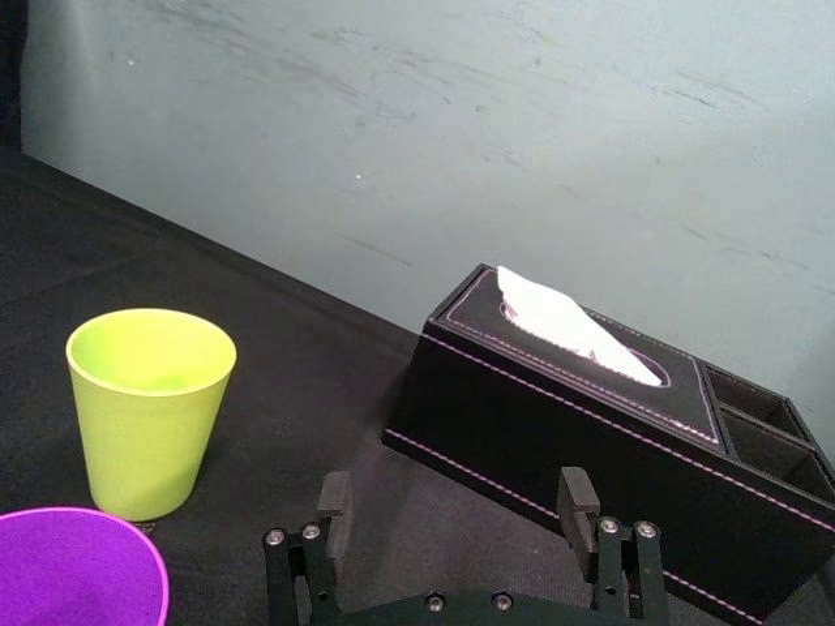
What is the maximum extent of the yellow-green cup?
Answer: 3.7 inches.
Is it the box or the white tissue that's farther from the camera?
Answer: The white tissue.
